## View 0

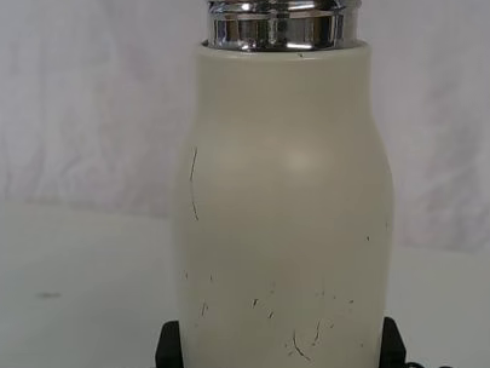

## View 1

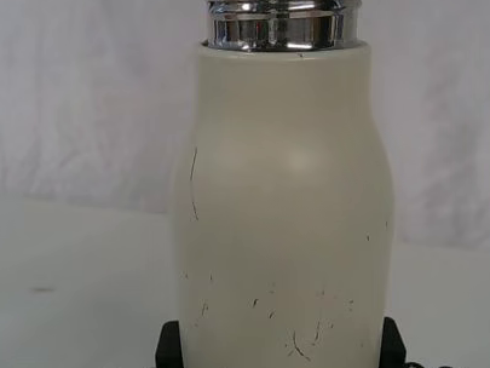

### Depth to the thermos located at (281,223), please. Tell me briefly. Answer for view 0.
Looks like 0.116 m.

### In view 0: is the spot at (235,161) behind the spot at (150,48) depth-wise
no

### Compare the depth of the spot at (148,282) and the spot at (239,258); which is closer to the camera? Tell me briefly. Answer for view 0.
The spot at (239,258), it seems.

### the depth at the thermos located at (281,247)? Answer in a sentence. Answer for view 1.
It's 0.119 m away.

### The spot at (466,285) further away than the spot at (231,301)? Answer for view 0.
yes

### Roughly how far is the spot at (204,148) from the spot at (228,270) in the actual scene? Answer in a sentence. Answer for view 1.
I'd say 0.032 m.

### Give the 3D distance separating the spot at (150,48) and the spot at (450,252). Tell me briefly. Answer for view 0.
Best guess: 0.373 m.

